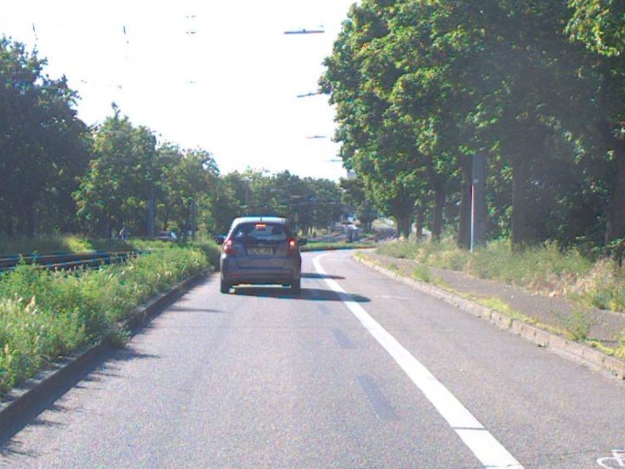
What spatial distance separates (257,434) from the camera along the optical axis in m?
9.80

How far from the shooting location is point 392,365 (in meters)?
14.6

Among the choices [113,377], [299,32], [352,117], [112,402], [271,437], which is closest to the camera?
[271,437]

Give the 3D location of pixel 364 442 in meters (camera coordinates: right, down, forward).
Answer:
(0.35, 1.34, 9.57)

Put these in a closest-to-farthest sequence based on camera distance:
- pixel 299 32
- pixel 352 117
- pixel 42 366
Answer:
pixel 42 366
pixel 299 32
pixel 352 117

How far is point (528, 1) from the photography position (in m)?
26.5

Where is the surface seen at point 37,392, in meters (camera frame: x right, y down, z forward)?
(-2.20, 1.20, 11.30)

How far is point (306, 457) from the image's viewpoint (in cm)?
898

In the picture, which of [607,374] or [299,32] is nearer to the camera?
[607,374]

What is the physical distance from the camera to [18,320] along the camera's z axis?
1363 cm

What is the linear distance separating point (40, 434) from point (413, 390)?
3878 millimetres

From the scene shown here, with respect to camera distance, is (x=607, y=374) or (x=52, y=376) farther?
(x=607, y=374)

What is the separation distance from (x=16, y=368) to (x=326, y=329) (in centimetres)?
872

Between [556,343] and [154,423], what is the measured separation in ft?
29.6

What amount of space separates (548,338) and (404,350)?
3129 millimetres

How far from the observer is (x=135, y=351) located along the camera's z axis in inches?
620

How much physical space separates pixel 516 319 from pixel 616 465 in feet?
40.6

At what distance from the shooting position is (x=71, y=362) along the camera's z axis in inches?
525

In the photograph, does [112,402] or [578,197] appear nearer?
[112,402]

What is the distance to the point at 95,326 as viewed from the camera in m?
15.8

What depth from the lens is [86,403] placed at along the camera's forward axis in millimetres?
11372

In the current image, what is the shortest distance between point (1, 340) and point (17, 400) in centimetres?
143

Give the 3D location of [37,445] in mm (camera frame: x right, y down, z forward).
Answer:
(-1788, 1313, 9193)
